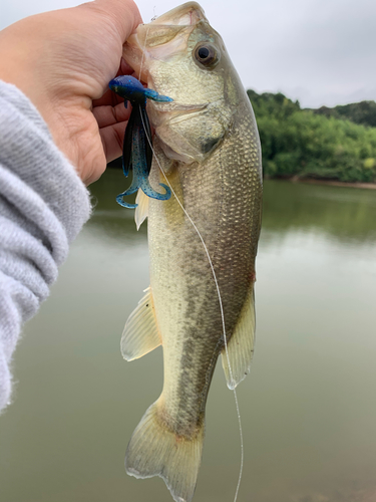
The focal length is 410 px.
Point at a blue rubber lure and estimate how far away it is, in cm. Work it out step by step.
Location: (137, 138)
Edge pixels: (132, 76), (136, 206)
Size in the image = √((136 − 132)² + (206 − 76)²) = 130 px
Physical size ≈ 7.6 cm
Depth = focal length × physical size / size in the image = 410 × 7.6 / 130 = 24.0 cm
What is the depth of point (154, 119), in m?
0.251
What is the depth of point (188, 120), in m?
0.248
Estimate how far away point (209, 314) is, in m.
0.270
